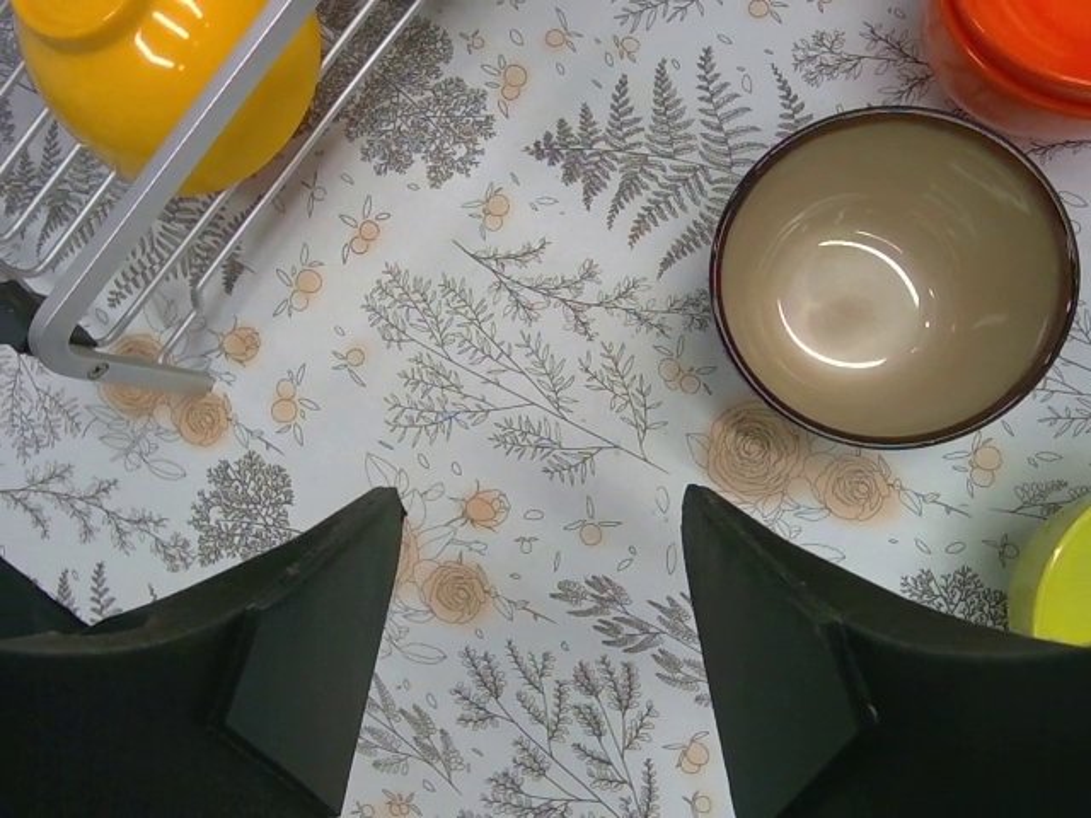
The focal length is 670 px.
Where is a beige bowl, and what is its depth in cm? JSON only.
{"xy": [895, 264], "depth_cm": 25.9}
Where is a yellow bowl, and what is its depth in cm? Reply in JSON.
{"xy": [120, 67], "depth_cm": 22.0}
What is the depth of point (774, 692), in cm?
9.0
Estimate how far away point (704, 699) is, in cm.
27.3
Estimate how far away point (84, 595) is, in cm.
31.9
